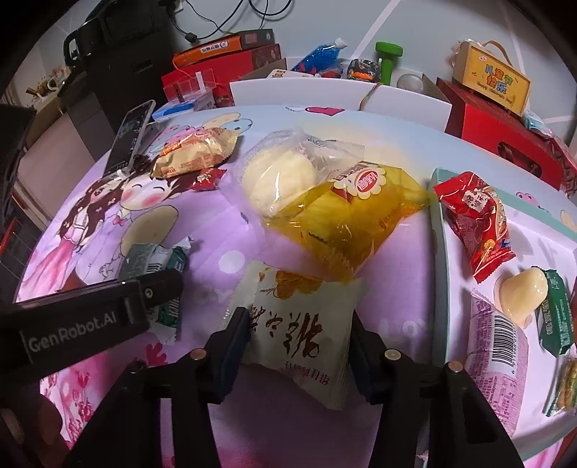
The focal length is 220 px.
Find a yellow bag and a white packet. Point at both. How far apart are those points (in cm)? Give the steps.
Yellow bag: at (345, 216), depth: about 11.5 cm
White packet: at (301, 315), depth: about 10.1 cm
Difference across the image: about 5.4 cm
Depth difference = 11.5 - 10.1 = 1.4 cm
Distance = sqrt(difference across the image^2 + depth difference^2) = sqrt(5.4^2 + 1.4^2) = 5.6 cm
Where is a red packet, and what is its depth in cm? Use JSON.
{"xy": [475, 216], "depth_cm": 11.5}
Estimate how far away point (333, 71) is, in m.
0.40
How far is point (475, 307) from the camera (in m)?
0.10
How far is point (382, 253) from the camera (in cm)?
14.4
